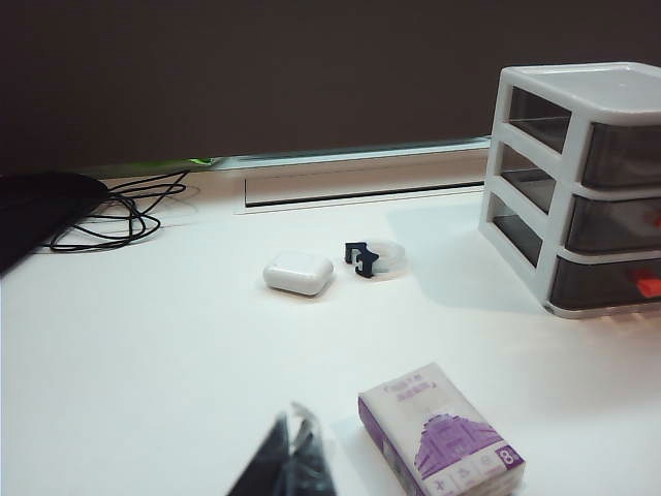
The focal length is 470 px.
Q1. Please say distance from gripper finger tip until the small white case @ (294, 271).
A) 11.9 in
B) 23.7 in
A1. A

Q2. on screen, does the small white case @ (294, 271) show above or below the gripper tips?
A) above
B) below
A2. A

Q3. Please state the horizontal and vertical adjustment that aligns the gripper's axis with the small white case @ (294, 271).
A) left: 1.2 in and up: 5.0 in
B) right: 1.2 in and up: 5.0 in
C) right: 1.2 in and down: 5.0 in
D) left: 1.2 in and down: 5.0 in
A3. D

